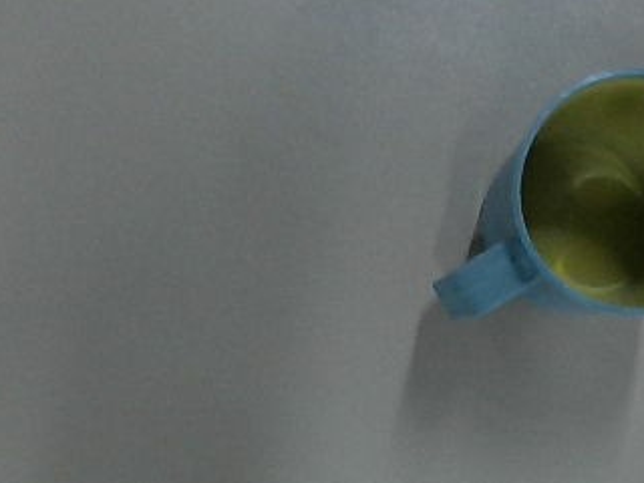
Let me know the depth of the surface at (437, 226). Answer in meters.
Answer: 0.397 meters.
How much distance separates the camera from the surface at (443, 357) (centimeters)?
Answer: 39.1 centimeters.
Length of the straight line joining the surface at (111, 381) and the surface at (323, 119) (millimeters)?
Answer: 140 millimeters.
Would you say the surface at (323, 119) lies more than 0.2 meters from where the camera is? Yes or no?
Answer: Yes.
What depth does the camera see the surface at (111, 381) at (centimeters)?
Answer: 39.2 centimeters.
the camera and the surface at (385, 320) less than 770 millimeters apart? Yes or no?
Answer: Yes.
